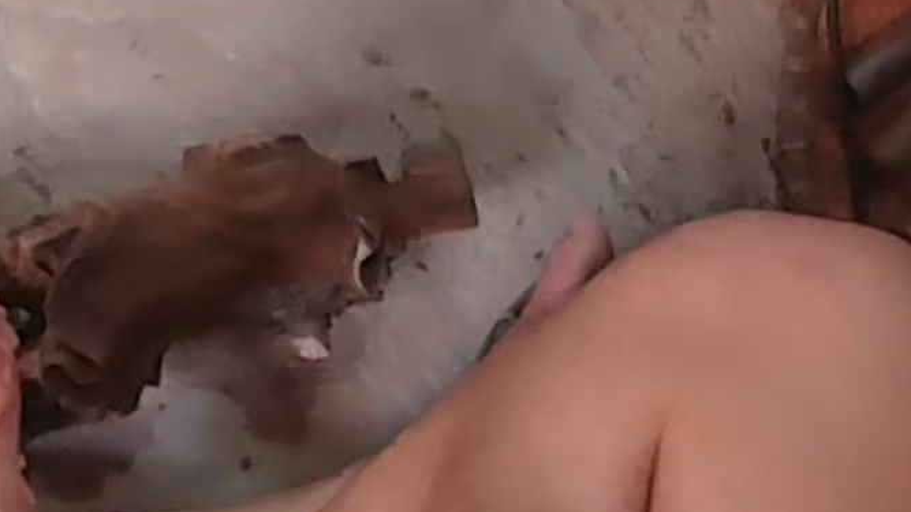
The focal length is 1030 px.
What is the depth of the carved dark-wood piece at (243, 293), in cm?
49.5
